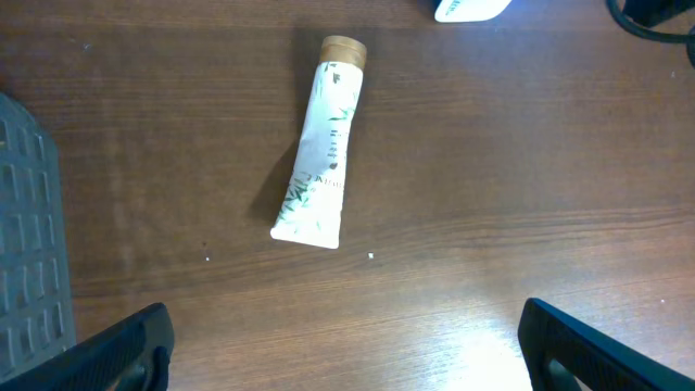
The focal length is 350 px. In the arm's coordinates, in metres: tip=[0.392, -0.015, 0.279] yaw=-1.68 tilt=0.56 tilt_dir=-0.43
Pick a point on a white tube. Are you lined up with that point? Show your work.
White tube: at (307, 224)
Going straight down, the gripper lands at: (294, 247)
Offset right in the picture ≈ 0.011 m
Offset up in the picture ≈ 0.024 m
Picture right, in the arm's axes = (cos(yaw), sin(yaw)) = (cos(-1.68), sin(-1.68)) = (-0.109, -0.994)
Picture up, in the arm's axes = (-sin(yaw), cos(yaw)) = (0.994, -0.109)
Move = offset right × picture right + offset up × picture up = 0.011 × (-0.109, -0.994) + 0.024 × (0.994, -0.109) = (0.023, -0.014) m
Goal = tip + move = (0.392, -0.015) + (0.023, -0.014) = (0.415, -0.029) m
Distance to move = √(0.023² + (-0.014)²) = 0.027 m
Lined up (within 0.02 m)? 0.027 ≥ 0.02, so no
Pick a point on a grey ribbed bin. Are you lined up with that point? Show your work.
Grey ribbed bin: at (37, 324)
Going straight down, the gripper lands at: (294, 247)
Offset right in the picture ≈ -0.190 m
Offset up in the picture ≈ -0.051 m
Picture right, in the arm's axes = (cos(yaw), sin(yaw)) = (cos(-1.68), sin(-1.68)) = (-0.109, -0.994)
Picture up, in the arm's axes = (-sin(yaw), cos(yaw)) = (0.994, -0.109)
Move = offset right × picture right + offset up × picture up = -0.190 × (-0.109, -0.994) + (-0.051) × (0.994, -0.109) = (-0.030, 0.194) m
Goal = tip + move = (0.392, -0.015) + (-0.030, 0.194) = (0.362, 0.179) m
Distance to move = √((-0.030)² + 0.194²) = 0.196 m
Lined up (within 0.02 m)? 0.196 ≥ 0.02, so no
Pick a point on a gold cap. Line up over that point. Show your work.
Gold cap: at (343, 49)
Going straight down, the gripper lands at: (294, 247)
Offset right in the picture ≈ 0.041 m
Offset up in the picture ≈ 0.198 m
Picture right, in the arm's axes = (cos(yaw), sin(yaw)) = (cos(-1.68), sin(-1.68)) = (-0.109, -0.994)
Picture up, in the arm's axes = (-sin(yaw), cos(yaw)) = (0.994, -0.109)
Move = offset right × picture right + offset up × picture up = 0.041 × (-0.109, -0.994) + 0.198 × (0.994, -0.109) = (0.192, -0.062) m
Goal = tip + move = (0.392, -0.015) + (0.192, -0.062) = (0.584, -0.077) m
Distance to move = √(0.192² + (-0.062)²) = 0.202 m
Lined up to begin with (within 0.02 m)? 0.202 ≥ 0.02, so no
